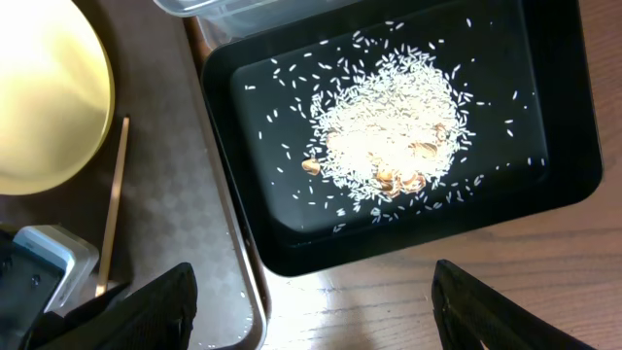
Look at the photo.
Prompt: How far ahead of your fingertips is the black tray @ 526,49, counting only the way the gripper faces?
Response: 0.208 m

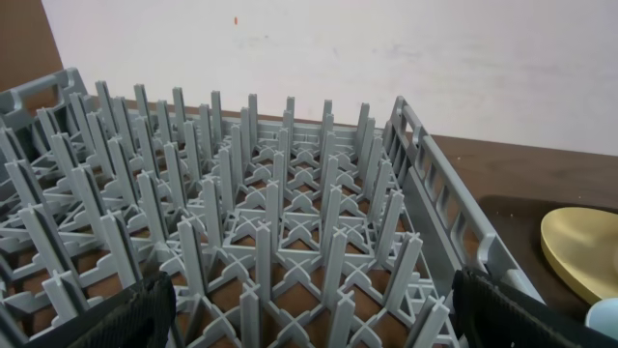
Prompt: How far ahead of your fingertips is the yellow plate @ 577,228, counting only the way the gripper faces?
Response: 0.237 m

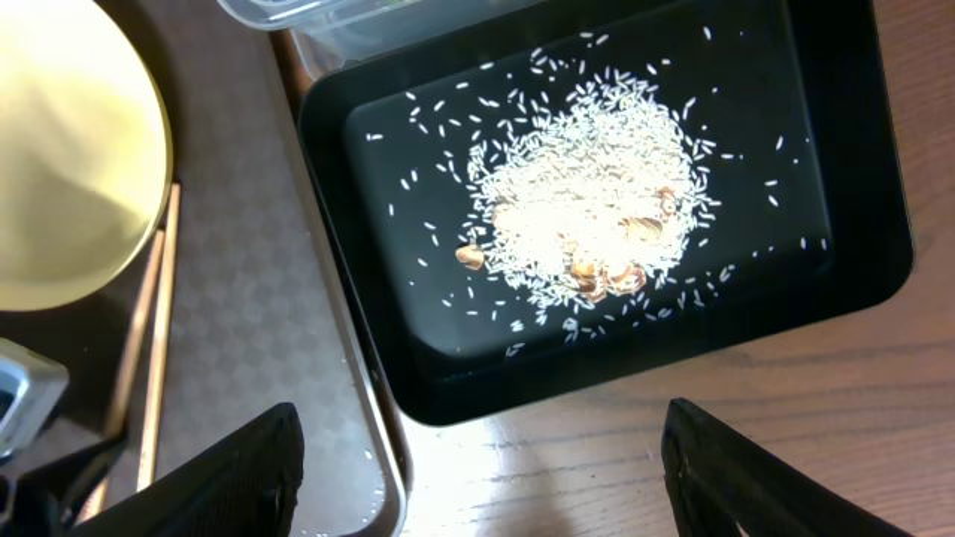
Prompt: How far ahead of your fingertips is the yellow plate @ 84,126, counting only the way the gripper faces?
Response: 0.204 m

